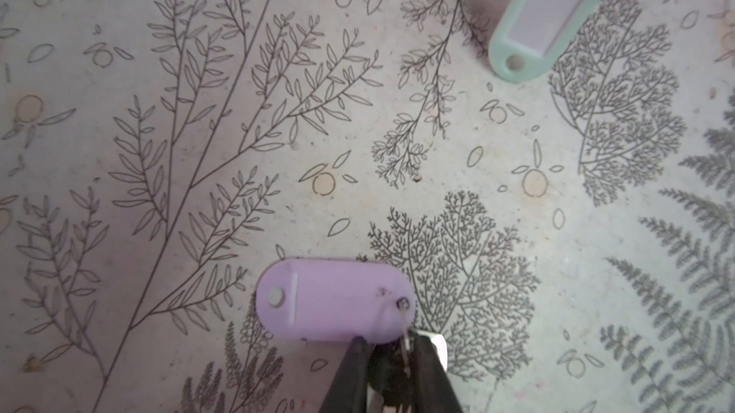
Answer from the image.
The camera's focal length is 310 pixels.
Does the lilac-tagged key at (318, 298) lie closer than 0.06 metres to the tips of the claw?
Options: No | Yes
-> Yes
